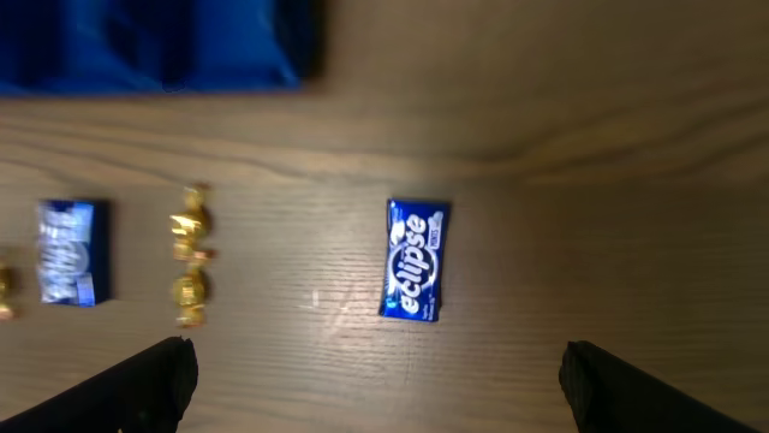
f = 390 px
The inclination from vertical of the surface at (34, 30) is 4 deg.
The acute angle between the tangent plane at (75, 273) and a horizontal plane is 11 deg.
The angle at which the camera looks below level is 84 deg.
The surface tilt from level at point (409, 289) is 2 deg.
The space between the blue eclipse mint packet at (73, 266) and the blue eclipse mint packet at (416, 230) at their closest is 206mm.
